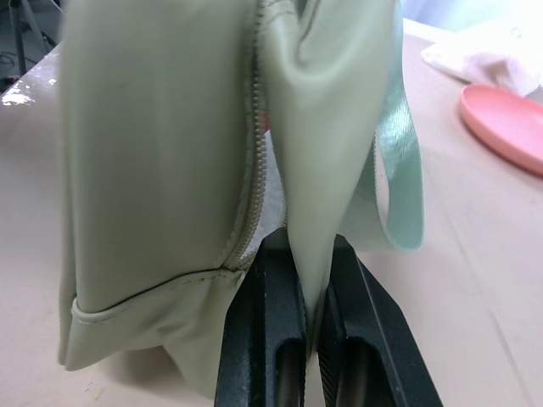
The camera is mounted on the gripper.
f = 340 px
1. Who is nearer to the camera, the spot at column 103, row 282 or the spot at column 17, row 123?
the spot at column 103, row 282
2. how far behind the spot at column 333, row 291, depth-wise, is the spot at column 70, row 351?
29 mm
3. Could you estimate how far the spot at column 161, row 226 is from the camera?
79 mm
